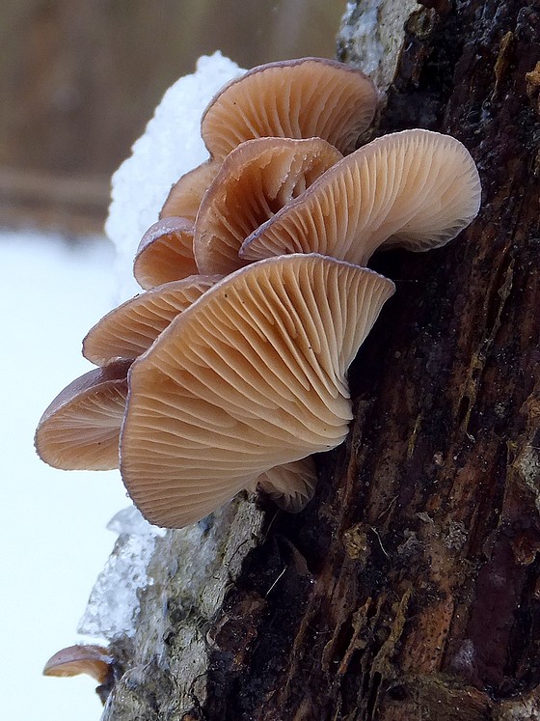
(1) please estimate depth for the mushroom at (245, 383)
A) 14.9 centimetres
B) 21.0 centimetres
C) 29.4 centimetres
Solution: B) 21.0 centimetres
